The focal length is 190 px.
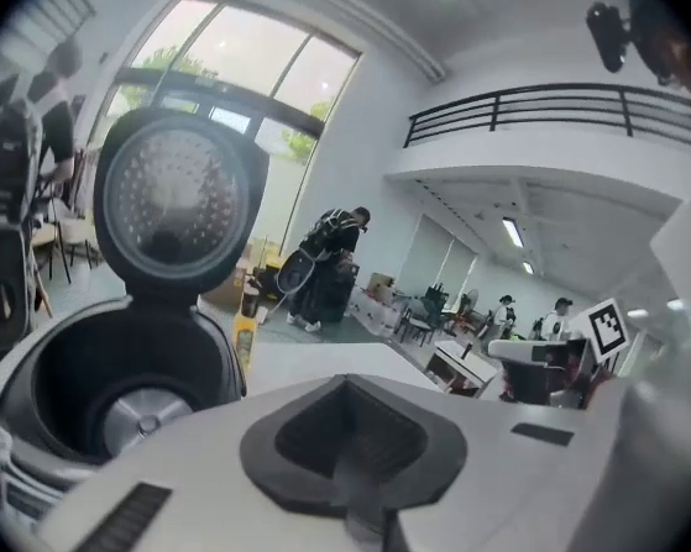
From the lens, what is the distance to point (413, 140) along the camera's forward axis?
2687 mm

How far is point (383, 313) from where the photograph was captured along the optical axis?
2.706 m

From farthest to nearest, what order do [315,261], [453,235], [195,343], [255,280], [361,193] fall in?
[453,235], [361,193], [255,280], [315,261], [195,343]

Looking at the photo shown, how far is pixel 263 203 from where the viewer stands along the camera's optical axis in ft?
8.545

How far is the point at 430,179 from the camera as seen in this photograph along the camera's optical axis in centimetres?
289.3

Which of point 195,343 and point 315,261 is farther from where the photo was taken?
point 315,261

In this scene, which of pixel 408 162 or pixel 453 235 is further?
pixel 453 235

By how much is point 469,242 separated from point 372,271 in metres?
3.181

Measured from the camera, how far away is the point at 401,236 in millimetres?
3572

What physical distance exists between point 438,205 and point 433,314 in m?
2.338

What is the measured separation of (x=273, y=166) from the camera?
248.4cm

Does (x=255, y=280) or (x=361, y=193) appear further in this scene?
(x=361, y=193)

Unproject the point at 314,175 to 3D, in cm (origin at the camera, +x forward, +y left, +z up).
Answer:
(254.5, 45.2, 147.8)

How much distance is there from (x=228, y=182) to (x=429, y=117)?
3.675 m

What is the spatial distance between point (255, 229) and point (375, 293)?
2.456m

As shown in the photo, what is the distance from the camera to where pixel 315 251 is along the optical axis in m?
1.796

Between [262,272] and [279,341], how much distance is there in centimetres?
106.6

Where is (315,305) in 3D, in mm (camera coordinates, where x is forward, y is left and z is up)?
(2032, 328, -330)

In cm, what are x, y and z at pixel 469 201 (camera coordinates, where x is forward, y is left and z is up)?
(296.5, -227.9, 138.4)

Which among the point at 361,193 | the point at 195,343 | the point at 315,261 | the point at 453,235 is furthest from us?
the point at 453,235

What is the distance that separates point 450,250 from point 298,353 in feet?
16.068

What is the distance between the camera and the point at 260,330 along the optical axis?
1.764 metres

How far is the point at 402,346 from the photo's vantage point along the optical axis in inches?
117.44
